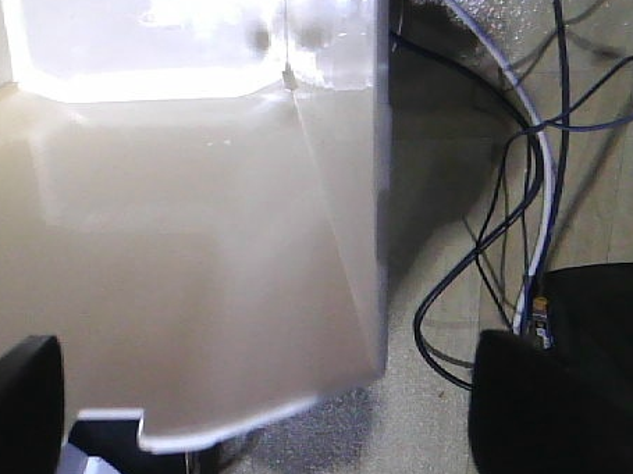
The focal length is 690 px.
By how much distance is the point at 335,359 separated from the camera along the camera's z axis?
0.222m

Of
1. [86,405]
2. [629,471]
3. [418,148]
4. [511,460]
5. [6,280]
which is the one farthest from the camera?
[418,148]

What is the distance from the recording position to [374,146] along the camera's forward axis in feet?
0.639

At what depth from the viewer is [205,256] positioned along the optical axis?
1.006ft

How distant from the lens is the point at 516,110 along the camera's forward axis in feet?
2.255

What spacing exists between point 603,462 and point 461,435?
76.6cm

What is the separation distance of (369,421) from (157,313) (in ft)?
1.885

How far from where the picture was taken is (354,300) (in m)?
0.257

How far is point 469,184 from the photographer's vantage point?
0.713 meters

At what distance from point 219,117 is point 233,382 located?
1.149 ft

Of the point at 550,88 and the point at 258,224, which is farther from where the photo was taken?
the point at 550,88

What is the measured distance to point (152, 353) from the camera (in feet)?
0.823

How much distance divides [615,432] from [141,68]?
607 millimetres

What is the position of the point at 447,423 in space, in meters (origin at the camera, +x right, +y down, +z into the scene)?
(0.148, 0.211, 0.807)

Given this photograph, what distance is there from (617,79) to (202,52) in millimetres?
396

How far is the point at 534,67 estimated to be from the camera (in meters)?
0.676

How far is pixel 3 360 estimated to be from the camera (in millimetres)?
101

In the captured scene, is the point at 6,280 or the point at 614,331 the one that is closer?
the point at 6,280

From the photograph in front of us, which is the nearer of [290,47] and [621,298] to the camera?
[290,47]

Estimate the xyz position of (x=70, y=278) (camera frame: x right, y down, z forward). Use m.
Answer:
(-0.110, 0.019, 0.304)

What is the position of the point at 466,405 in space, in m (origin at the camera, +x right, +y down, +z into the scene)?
(0.168, 0.188, 0.798)

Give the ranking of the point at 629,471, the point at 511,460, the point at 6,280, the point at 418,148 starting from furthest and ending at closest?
1. the point at 418,148
2. the point at 6,280
3. the point at 511,460
4. the point at 629,471

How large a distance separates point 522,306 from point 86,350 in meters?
0.576
